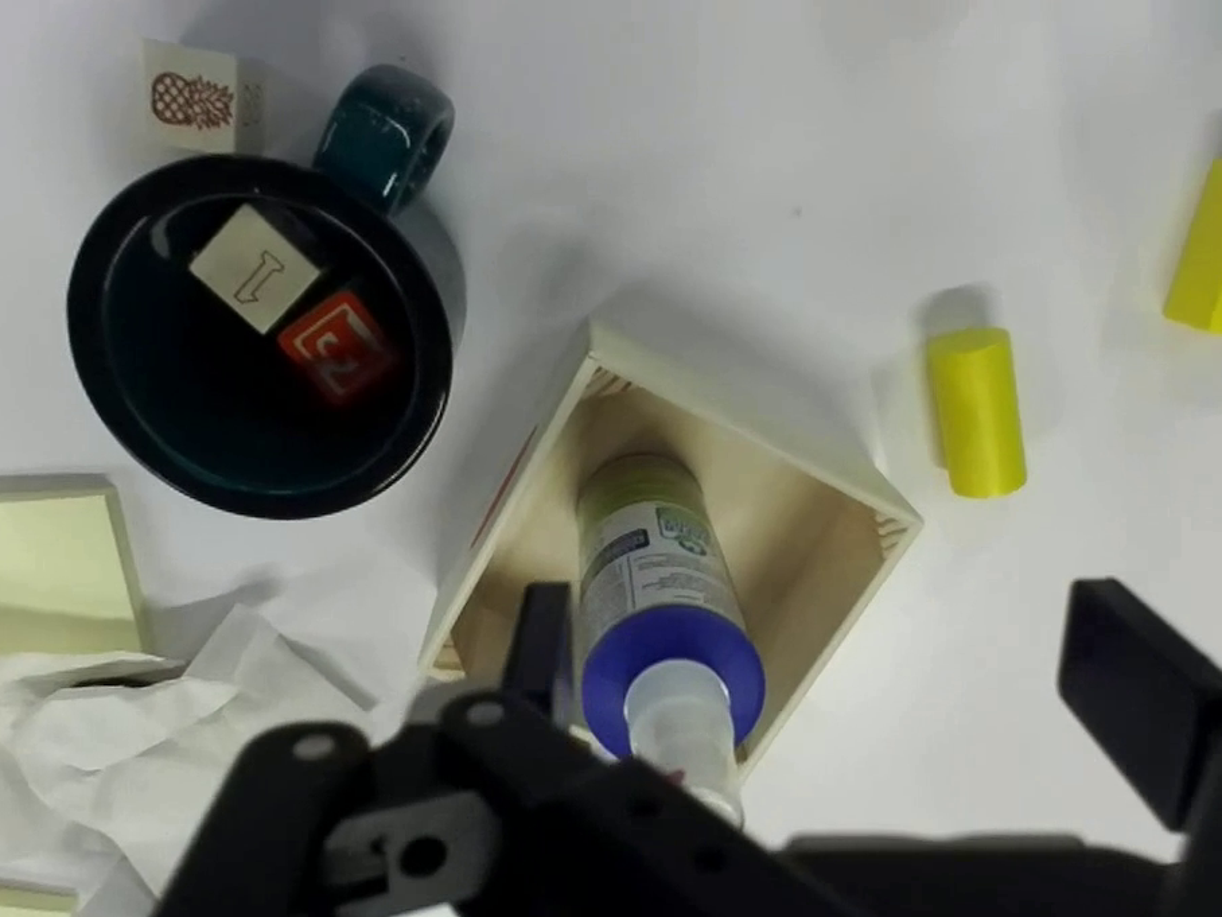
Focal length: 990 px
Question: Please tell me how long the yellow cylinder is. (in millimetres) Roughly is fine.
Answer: About 65mm.

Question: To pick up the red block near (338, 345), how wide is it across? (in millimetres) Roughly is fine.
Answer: About 29mm.

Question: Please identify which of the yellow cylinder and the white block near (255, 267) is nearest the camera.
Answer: The white block.

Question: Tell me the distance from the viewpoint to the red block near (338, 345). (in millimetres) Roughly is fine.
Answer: About 324mm.

